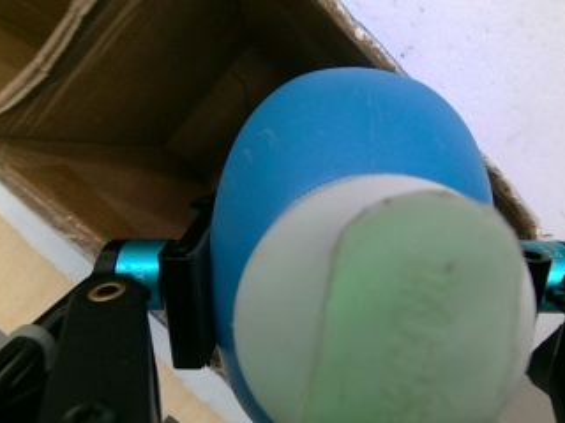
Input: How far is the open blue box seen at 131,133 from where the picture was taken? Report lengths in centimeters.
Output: 19.7 centimeters
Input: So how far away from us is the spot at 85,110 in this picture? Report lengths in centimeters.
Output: 14.1 centimeters
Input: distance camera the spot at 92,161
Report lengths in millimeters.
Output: 153 millimeters
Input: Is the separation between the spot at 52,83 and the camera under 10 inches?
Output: yes
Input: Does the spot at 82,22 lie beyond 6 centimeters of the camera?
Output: yes
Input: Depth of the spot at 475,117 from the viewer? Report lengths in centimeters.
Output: 25.6 centimeters
